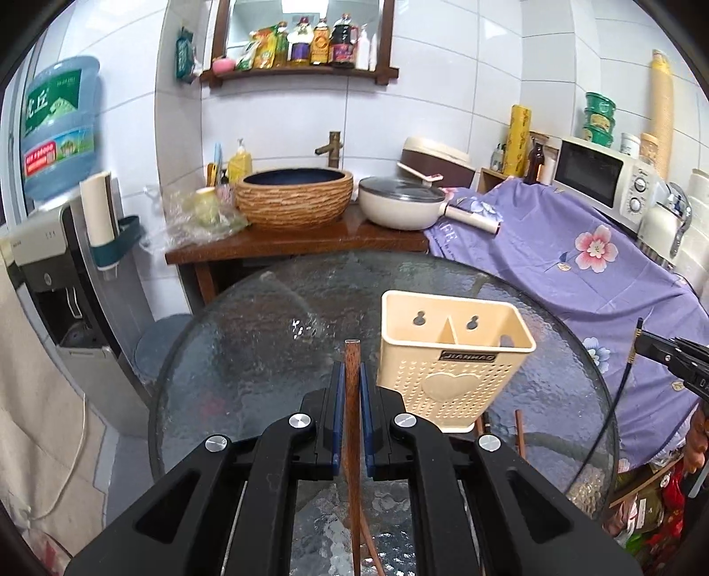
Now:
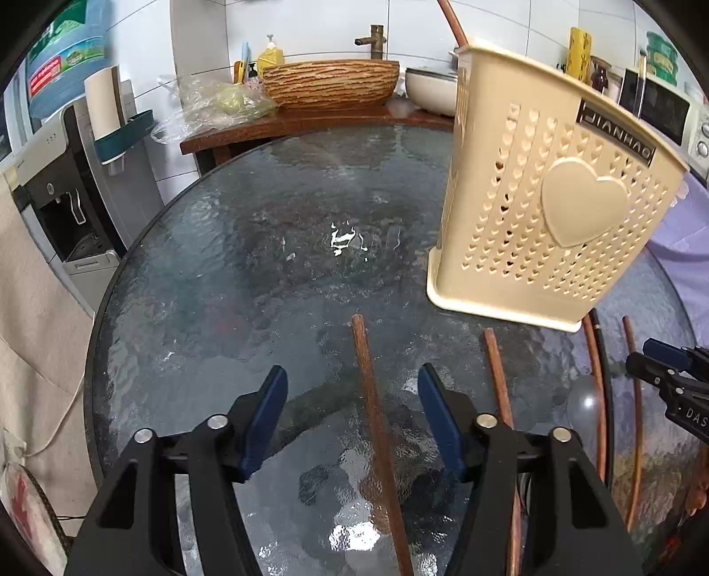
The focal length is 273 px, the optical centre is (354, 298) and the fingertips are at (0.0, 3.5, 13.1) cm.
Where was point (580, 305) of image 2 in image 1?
[465, 420]
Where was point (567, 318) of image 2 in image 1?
[460, 425]
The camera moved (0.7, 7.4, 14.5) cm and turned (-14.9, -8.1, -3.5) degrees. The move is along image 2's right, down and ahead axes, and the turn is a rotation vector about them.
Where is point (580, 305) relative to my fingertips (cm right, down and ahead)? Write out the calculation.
In image 1: (465, 420)
Lens distortion: too large to triangulate
Depth by eye ~ 14.3 cm
Right of the camera ~ 16.0 cm
Down from the camera ~ 0.5 cm
From the fingertips = (right, down, depth) - fingertips = (16.0, 0.5, 14.3) - (0.0, 3.5, 13.1) = (16.0, -3.0, 1.2) cm
Between the fingers? no
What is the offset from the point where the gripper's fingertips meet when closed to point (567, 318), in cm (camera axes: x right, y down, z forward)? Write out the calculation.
In image 1: (460, 425)
Lens distortion: too large to triangulate
Depth by eye ~ 15.6 cm
Right of the camera ~ 15.8 cm
Down from the camera ~ 1.5 cm
From the fingertips = (right, down, depth) - fingertips = (15.8, 1.5, 15.6) - (0.0, 3.5, 13.1) = (15.8, -2.0, 2.5) cm
Between the fingers? no
